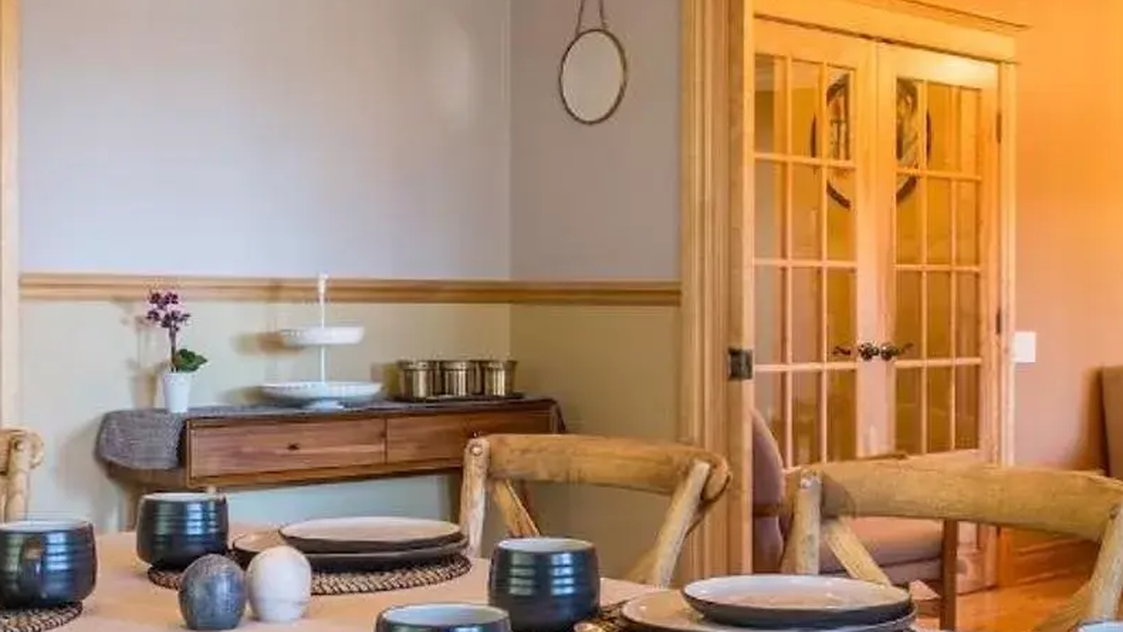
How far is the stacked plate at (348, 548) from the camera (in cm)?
186.6
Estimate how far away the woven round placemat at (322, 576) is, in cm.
176.5
